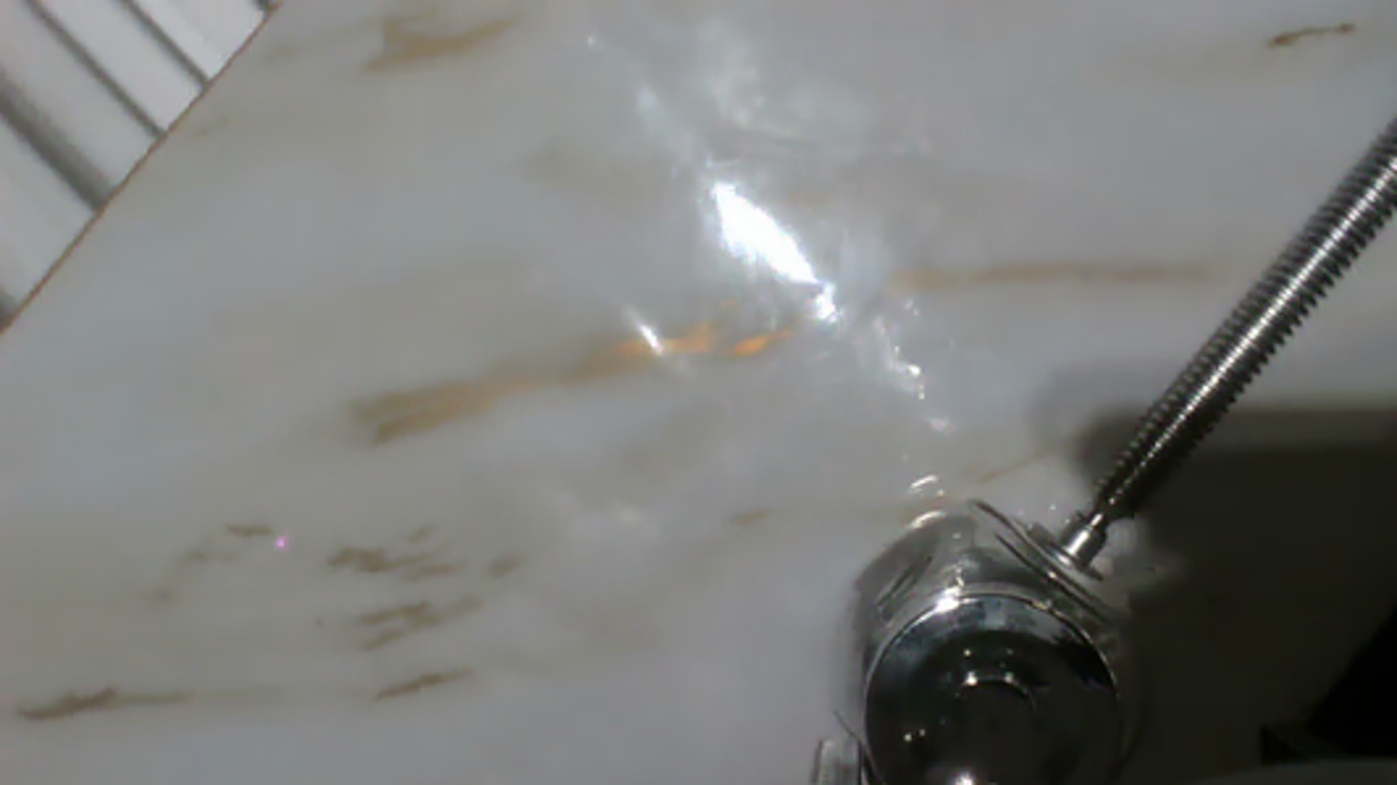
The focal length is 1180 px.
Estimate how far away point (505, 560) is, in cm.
33.2
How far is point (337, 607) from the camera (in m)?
0.336
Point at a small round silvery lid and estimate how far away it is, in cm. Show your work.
Position in the image: (993, 707)
Endpoints: (869, 675), (1124, 740)
Apparent size = sqrt((1124 - 869)^2 + (740 - 675)^2) = 263 px
True size: about 5.4 cm
Depth = focal length * true size / apparent size = 1180 * 5.4 / 263 = 24.2 cm
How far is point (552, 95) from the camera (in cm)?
31.6
